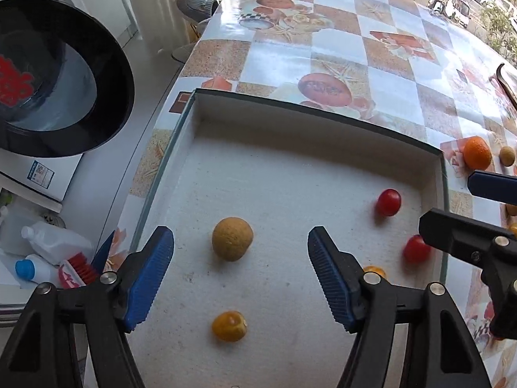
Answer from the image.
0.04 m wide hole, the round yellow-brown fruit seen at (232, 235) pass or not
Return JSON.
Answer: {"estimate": true}
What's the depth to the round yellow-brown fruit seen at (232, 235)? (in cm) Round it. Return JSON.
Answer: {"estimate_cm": 14}
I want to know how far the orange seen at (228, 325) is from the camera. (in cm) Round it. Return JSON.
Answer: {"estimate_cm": 12}
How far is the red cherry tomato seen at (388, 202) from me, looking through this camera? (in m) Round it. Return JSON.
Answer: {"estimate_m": 0.15}
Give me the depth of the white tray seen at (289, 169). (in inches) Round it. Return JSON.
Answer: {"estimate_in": 7}
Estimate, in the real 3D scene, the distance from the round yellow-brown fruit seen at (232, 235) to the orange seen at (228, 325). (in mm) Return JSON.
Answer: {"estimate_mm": 57}
